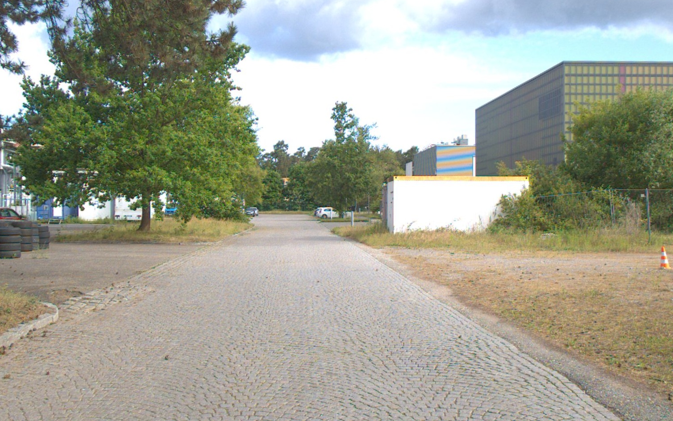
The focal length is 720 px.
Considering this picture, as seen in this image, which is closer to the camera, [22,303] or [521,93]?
[22,303]

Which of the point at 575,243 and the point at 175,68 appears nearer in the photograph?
the point at 175,68

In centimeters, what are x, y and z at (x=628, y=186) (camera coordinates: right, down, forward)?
(1287, -100, 3227)

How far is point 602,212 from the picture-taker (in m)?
30.9

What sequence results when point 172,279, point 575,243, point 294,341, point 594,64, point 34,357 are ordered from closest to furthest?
1. point 34,357
2. point 294,341
3. point 172,279
4. point 575,243
5. point 594,64

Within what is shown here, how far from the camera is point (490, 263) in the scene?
1958 centimetres

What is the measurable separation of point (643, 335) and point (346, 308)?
403 centimetres

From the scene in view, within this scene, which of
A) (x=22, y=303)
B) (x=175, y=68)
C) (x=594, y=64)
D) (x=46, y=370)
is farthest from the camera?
(x=594, y=64)

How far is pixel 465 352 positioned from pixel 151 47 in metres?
7.91

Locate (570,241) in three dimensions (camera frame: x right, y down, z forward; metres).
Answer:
(8.73, 1.10, 27.33)

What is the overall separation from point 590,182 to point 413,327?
2695 cm

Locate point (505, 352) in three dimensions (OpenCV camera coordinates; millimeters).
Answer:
(1762, 1415, 7598)

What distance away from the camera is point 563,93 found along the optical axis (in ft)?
155

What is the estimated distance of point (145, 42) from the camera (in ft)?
41.1

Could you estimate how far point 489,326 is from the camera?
9.41 meters

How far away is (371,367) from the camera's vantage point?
6.98m

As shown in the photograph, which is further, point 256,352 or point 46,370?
point 256,352

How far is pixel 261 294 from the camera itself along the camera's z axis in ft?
41.7

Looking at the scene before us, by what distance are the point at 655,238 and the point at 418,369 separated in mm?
22582

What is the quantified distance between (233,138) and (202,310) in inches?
876

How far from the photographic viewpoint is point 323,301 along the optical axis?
38.5ft

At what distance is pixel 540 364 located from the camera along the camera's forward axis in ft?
23.2

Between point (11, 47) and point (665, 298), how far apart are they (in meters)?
11.2
